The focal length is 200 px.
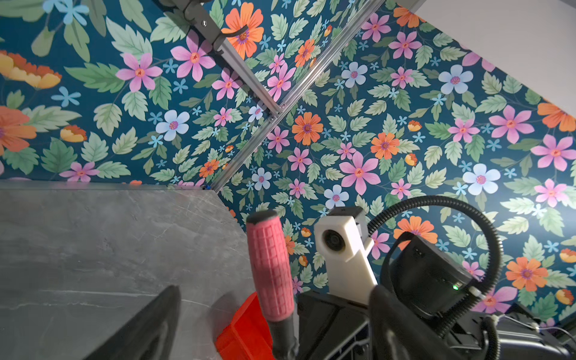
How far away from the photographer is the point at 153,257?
0.427 m

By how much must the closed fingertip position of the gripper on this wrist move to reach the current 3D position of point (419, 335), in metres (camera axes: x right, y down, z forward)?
(0.047, -0.004, -0.029)

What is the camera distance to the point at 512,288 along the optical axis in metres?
0.593

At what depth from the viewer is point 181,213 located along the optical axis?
1.938ft

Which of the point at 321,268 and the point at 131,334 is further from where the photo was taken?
the point at 321,268

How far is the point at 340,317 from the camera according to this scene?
15.8cm

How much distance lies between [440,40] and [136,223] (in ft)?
3.370

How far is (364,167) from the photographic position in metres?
0.723

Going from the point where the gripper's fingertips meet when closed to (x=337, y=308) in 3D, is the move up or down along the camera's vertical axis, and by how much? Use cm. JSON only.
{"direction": "down", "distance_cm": 4.5}

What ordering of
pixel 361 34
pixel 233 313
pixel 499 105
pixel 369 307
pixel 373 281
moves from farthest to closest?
1. pixel 361 34
2. pixel 499 105
3. pixel 233 313
4. pixel 373 281
5. pixel 369 307

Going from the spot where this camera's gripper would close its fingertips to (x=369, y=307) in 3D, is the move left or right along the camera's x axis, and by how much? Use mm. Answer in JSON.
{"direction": "right", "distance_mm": 46}

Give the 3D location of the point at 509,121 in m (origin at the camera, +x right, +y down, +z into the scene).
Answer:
(0.700, -0.170, 0.602)

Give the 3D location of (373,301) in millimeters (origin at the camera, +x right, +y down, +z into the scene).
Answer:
(45, 52, 94)

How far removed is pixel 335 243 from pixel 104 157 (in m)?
0.523

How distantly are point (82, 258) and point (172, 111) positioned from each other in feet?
1.073

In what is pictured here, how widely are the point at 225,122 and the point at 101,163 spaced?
0.334 m

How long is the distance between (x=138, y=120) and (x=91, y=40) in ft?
0.526

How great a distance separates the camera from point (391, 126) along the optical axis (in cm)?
69.9

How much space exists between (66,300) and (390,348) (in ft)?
1.342

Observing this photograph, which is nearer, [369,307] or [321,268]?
[369,307]

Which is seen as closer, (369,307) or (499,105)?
(369,307)

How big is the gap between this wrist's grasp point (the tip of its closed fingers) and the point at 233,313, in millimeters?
466

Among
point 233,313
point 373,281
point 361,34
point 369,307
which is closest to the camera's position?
point 369,307

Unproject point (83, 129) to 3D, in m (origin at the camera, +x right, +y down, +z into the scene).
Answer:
(-0.366, -0.093, 0.379)

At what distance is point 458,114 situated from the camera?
641mm

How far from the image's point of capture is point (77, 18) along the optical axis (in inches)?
11.00

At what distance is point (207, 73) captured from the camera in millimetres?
486
